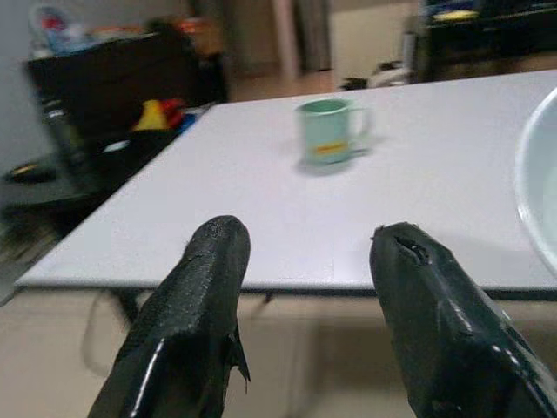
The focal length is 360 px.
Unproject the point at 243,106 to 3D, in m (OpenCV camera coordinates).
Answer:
(-0.091, -0.240, 0.833)

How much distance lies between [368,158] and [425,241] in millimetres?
439

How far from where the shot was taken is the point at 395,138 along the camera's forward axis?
542 mm

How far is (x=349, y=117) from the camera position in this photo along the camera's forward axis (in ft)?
1.565

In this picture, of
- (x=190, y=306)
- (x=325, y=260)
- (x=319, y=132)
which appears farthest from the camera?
(x=319, y=132)

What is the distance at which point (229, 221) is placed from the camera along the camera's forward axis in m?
0.095

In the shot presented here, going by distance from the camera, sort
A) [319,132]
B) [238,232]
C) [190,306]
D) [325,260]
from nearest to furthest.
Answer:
1. [190,306]
2. [238,232]
3. [325,260]
4. [319,132]

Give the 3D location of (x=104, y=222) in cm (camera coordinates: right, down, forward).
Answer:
(-23.1, 1.8, 46.2)

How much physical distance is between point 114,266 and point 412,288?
0.370 metres

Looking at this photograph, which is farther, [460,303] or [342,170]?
[342,170]

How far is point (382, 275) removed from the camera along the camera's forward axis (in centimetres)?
8.8

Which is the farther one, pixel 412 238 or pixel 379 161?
pixel 379 161

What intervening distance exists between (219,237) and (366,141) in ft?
1.635

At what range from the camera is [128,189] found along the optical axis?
0.540 m

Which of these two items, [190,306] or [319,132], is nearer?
[190,306]

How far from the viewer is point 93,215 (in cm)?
48.5

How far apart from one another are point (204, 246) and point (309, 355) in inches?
37.82

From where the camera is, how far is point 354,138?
564 mm

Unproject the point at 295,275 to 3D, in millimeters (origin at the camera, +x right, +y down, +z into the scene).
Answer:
(12, 60, 321)

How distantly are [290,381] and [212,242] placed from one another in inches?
36.49

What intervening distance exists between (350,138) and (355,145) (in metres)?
0.051

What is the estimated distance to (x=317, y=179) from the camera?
468 millimetres

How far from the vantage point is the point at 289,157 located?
53.9 cm
